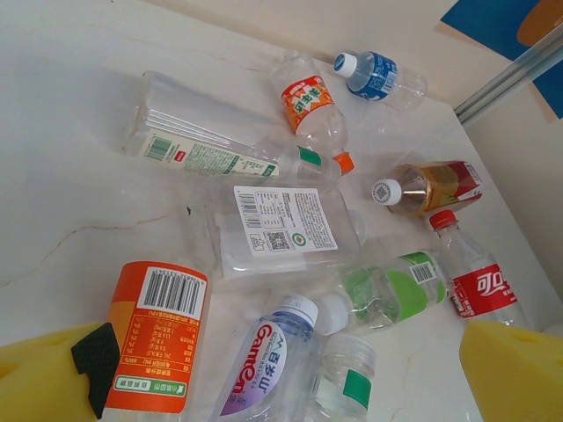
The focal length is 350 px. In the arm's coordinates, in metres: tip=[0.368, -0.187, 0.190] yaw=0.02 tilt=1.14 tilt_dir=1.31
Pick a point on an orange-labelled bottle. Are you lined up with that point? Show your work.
Orange-labelled bottle: pixel (154, 338)
Where the gripper would land if lowered straight down: (170, 392)
Offset right in the image: about -0.014 m
Offset up in the image: about 0.025 m
Image right, in the arm's axes = (cos(yaw), sin(yaw)) = (cos(0.02), sin(0.02)) = (1.000, 0.020)
Image up, in the arm's axes = (-sin(yaw), cos(yaw)) = (-0.020, 1.000)
Move = offset right * image right + offset up * image up = -0.014 * (1.000, 0.020) + 0.025 * (-0.020, 1.000) = (-0.015, 0.025) m
New position = tip + move = (0.368, -0.187) + (-0.015, 0.025) = (0.353, -0.162) m
Length of the move = sqrt((-0.015)^2 + 0.025^2) = 0.029 m
Lined up (within 0.02 m)? 0.029 >= 0.02, so no
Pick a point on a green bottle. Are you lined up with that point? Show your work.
Green bottle: pixel (387, 291)
Where the gripper would land if lowered straight down: (170, 392)
Offset right in the image: about 0.169 m
Offset up in the image: about 0.089 m
Image right, in the arm's axes = (cos(yaw), sin(yaw)) = (cos(0.02), sin(0.02)) = (1.000, 0.020)
Image up, in the arm's axes = (-sin(yaw), cos(yaw)) = (-0.020, 1.000)
Move = offset right * image right + offset up * image up = 0.169 * (1.000, 0.020) + 0.089 * (-0.020, 1.000) = (0.167, 0.092) m
New position = tip + move = (0.368, -0.187) + (0.167, 0.092) = (0.535, -0.095) m
Length of the move = sqrt(0.167^2 + 0.092^2) = 0.191 m
Lined up (within 0.02 m)? 0.191 >= 0.02, so no
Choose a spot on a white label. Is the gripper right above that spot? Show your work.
White label: pixel (277, 224)
Where the gripper would land if lowered straight down: (170, 392)
Offset right in the image: about 0.063 m
Offset up in the image: about 0.124 m
Image right, in the arm's axes = (cos(yaw), sin(yaw)) = (cos(0.02), sin(0.02)) = (1.000, 0.020)
Image up, in the arm's axes = (-sin(yaw), cos(yaw)) = (-0.020, 1.000)
Move = offset right * image right + offset up * image up = 0.063 * (1.000, 0.020) + 0.124 * (-0.020, 1.000) = (0.061, 0.125) m
New position = tip + move = (0.368, -0.187) + (0.061, 0.125) = (0.429, -0.062) m
Length of the move = sqrt(0.061^2 + 0.125^2) = 0.139 m
Lined up (within 0.02 m)? 0.139 >= 0.02, so no
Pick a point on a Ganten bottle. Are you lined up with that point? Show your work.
Ganten bottle: pixel (265, 360)
Where the gripper would land if lowered straight down: (170, 392)
Offset right in the image: about 0.057 m
Offset up in the image: about 0.023 m
Image right, in the arm's axes = (cos(yaw), sin(yaw)) = (cos(0.02), sin(0.02)) = (1.000, 0.020)
Image up, in the arm's axes = (-sin(yaw), cos(yaw)) = (-0.020, 1.000)
Move = offset right * image right + offset up * image up = 0.057 * (1.000, 0.020) + 0.023 * (-0.020, 1.000) = (0.057, 0.024) m
New position = tip + move = (0.368, -0.187) + (0.057, 0.024) = (0.425, -0.163) m
Length of the move = sqrt(0.057^2 + 0.024^2) = 0.062 m
Lined up (within 0.02 m)? 0.062 >= 0.02, so no
